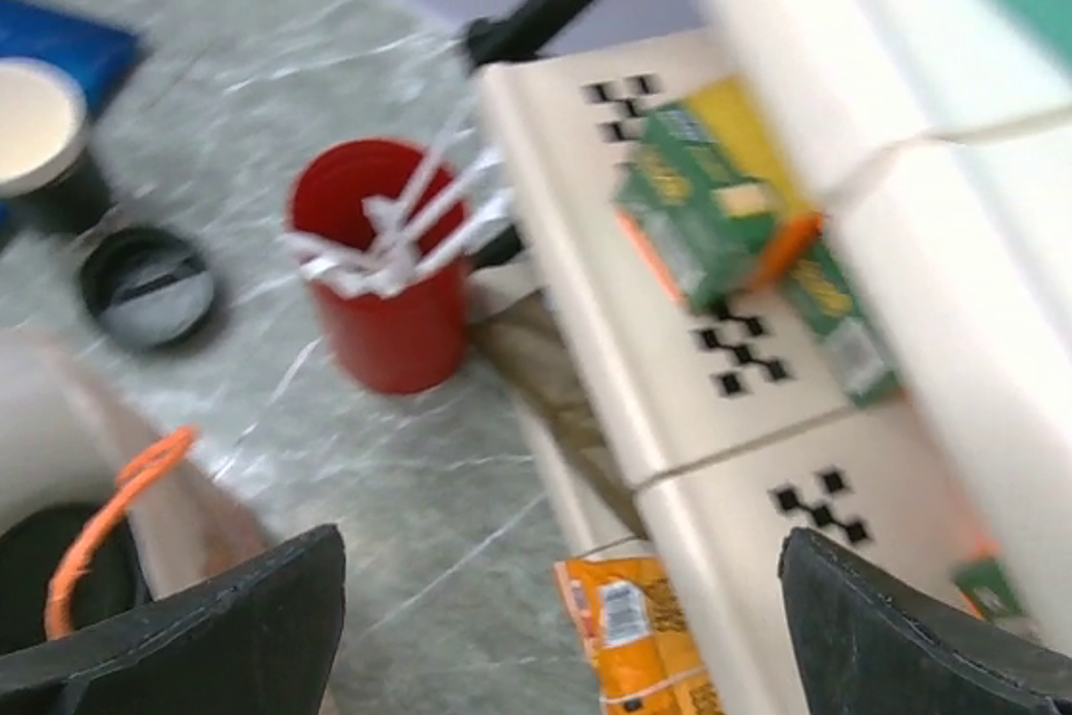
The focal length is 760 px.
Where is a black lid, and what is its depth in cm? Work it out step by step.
Location: (146, 283)
Edges: (112, 235), (181, 339)
Size in pixels = √((181 − 112)² + (339 − 235)²) = 125 px
True size ≈ 9.0 cm
Distance = focal length × true size ÷ size in pixels = 760 × 9.0 ÷ 125 = 54.7 cm
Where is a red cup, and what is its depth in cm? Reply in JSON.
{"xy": [398, 343], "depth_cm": 48.1}
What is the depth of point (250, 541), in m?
0.47
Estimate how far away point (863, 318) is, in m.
0.32
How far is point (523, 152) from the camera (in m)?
0.37
